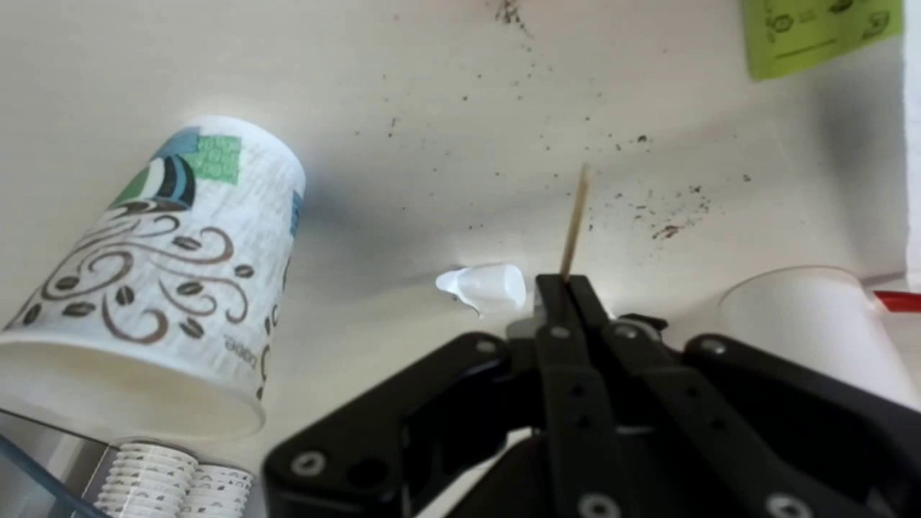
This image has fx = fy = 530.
- If the two objects were actually the same size, which would look smaller in the image, the paper cup or the red-handled mug?
= the red-handled mug
- Shifting my gaze from the red-handled mug to the paper cup in this shot, do my eyes move left or right?
= left
- From the camera's spot, on which side of the red-handled mug should I tell someone to look for the paper cup, left or right?
= left
- A shout from the camera bounces off each object. Which of the paper cup or the red-handled mug sends its echo back quicker?
= the paper cup
